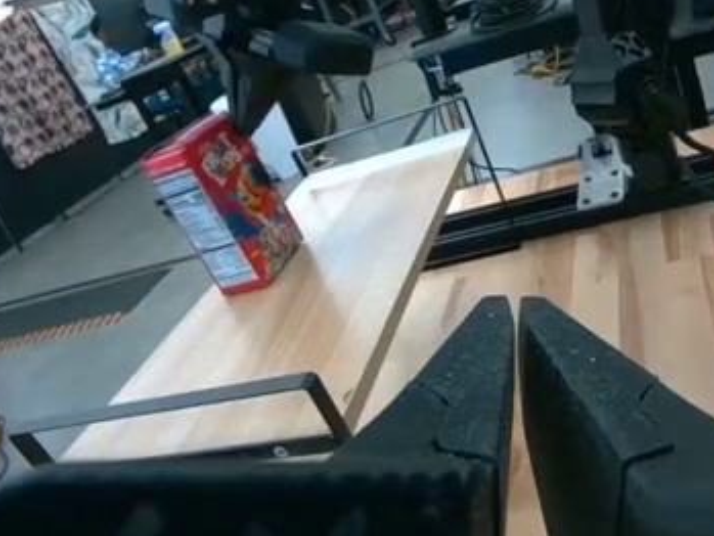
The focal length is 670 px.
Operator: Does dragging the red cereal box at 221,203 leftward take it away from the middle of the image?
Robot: yes
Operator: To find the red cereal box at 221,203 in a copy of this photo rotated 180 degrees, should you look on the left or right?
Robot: right
